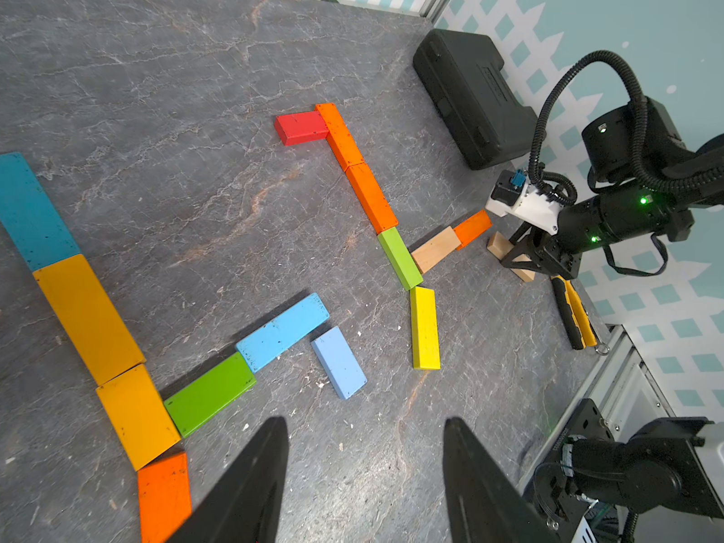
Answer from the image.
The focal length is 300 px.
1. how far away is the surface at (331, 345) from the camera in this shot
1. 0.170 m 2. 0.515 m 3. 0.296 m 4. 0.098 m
3. 0.296 m
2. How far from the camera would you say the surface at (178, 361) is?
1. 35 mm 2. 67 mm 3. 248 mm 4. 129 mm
3. 248 mm
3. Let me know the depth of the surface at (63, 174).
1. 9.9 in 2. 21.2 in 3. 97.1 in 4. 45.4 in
1. 9.9 in
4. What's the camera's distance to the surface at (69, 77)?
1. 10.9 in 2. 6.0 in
1. 10.9 in
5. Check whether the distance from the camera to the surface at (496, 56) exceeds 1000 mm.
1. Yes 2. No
2. No
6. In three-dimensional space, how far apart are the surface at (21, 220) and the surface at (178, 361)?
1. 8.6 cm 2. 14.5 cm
2. 14.5 cm
